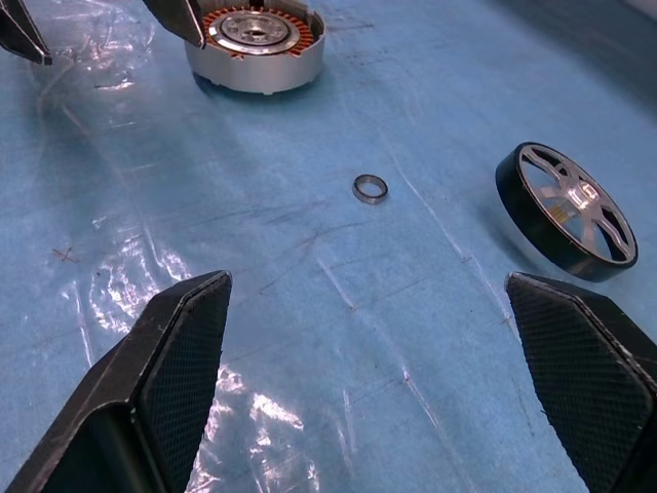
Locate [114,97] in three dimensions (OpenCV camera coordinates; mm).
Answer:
(-127, -92, 245)

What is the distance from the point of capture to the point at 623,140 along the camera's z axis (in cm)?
31.0

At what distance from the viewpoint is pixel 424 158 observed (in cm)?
25.8

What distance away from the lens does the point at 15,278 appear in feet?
0.54

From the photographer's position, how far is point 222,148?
0.762 feet

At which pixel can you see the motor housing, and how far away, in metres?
[257, 46], 0.257 metres

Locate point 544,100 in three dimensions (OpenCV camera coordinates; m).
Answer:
(0.182, -0.121, 0.328)

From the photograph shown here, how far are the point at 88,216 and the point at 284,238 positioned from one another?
0.09 metres

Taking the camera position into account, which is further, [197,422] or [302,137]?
[302,137]

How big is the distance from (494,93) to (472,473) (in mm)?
283

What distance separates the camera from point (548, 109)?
12.66 inches

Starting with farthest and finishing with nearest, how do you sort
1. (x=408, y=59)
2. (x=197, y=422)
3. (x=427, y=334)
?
1. (x=408, y=59)
2. (x=427, y=334)
3. (x=197, y=422)

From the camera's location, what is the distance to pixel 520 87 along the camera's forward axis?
0.34 m

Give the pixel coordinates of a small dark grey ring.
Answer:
[370, 187]

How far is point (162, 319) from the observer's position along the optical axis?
0.07 m

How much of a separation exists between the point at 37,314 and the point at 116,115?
0.425 ft

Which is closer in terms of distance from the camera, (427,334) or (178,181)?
(427,334)

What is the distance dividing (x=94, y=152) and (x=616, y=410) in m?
0.24

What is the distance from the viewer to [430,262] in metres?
0.21
